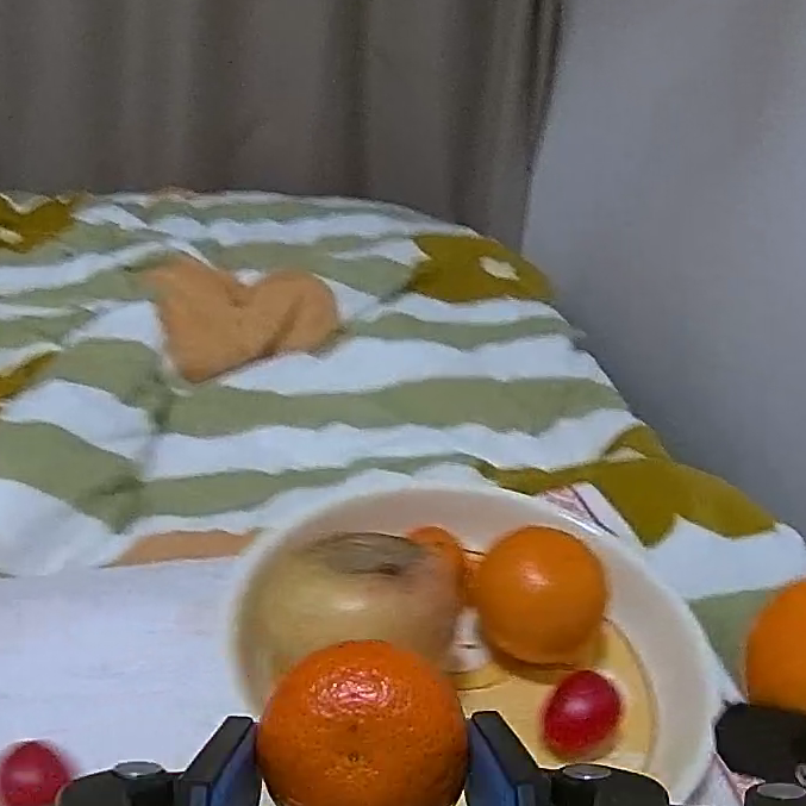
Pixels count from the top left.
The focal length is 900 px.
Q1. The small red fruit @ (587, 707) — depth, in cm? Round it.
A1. That's 33 centimeters.

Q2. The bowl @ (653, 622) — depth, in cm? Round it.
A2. That's 38 centimeters.

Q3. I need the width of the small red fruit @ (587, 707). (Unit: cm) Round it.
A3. Around 3 centimeters, I'd say.

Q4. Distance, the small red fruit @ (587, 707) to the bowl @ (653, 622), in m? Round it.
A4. roughly 0.07 meters

